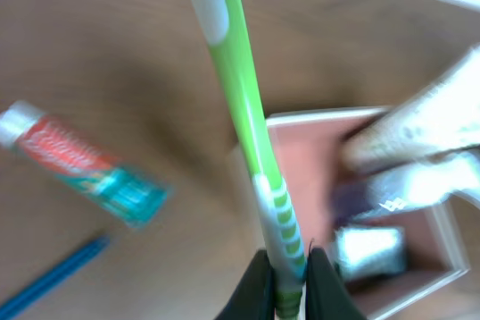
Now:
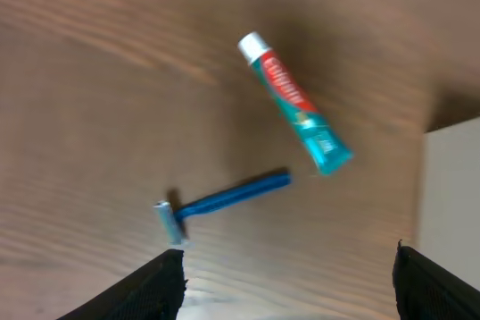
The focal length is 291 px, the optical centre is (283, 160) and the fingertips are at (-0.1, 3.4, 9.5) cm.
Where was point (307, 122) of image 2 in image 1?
[101, 185]
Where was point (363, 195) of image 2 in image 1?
[192, 226]
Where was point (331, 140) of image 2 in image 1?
[138, 190]
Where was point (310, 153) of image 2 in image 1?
[114, 213]
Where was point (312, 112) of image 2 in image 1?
[109, 166]
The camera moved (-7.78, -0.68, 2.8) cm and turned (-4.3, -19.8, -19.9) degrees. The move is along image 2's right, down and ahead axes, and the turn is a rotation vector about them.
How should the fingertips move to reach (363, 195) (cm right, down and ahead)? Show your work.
Match in image 1: (192, 226)
Lens distortion: small
Corrected for the turn = (192, 226) rotated by (4.3, 19.8, 19.9) degrees = (282, 185)
Disparity in x = 282 − 363 = -81 px
Pixels from centre = 282 − 283 = -1 px
Depth = (focal length × move right − pixels from centre × move ahead) ÷ disparity = (291 × (-7.78) − (-1) × 2.8) ÷ (-81) = (-2263.98 − (-2.8)) ÷ (-81) = -2261.18 ÷ (-81) = 27.9 cm
Right of the camera = (x − centre x) × depth ÷ focal length = (363 − 283) × 27.9 ÷ 291 = 7.7 cm
Down from the camera = (y − centre y) × depth ÷ focal length = (195 − 160) × 27.9 ÷ 291 = 3.4 cm
Offset = (right, down, depth) − fingertips = (7.7, 3.4, 27.9) − (-0.1, 3.4, 9.5) = (7.8, 0.0, 18.4) cm
Would the fingertips close on that exact spot? no
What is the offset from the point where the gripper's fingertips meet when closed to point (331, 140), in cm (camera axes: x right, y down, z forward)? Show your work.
Match in image 1: (138, 190)
Lens distortion: small
Corrected for the turn = (138, 190) rotated by (4.3, 19.8, 19.9) degrees = (249, 137)
Disparity in x = 249 − 331 = -82 px
Pixels from centre = 249 − 283 = -34 px
Depth = (focal length × move right − pixels from centre × move ahead) ÷ disparity = (291 × (-7.78) − (-34) × 2.8) ÷ (-82) = (-2263.98 − (-95.2)) ÷ (-82) = -2168.78 ÷ (-82) = 26.4 cm
Right of the camera = (x − centre x) × depth ÷ focal length = (331 − 283) × 26.4 ÷ 291 = 4.4 cm
Down from the camera = (y − centre y) × depth ÷ focal length = (140 − 160) × 26.4 ÷ 291 = -1.8 cm
Offset = (right, down, depth) − fingertips = (4.4, -1.8, 26.4) − (-0.1, 3.4, 9.5) = (4.5, -5.2, 16.9) cm
Would the fingertips close on that exact spot? no
